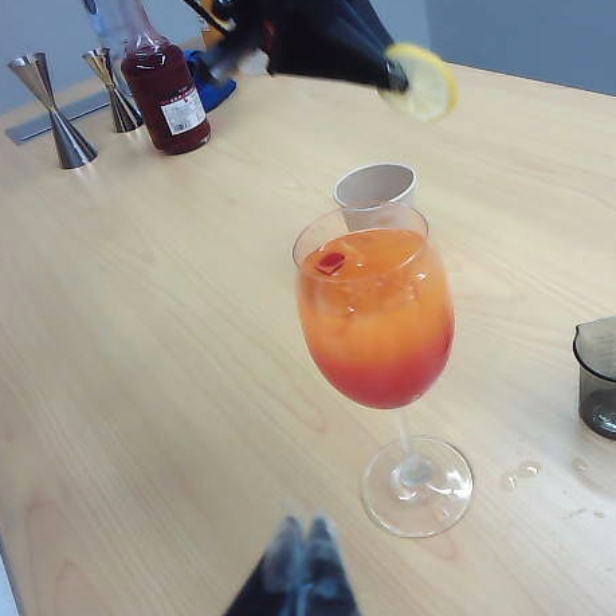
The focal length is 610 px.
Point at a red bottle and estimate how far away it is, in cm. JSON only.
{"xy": [156, 71], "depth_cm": 82.7}
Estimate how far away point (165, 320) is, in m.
0.598
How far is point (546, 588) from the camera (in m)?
0.340
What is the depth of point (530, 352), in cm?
47.6
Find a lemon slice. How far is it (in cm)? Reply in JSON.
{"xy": [430, 98], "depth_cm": 37.1}
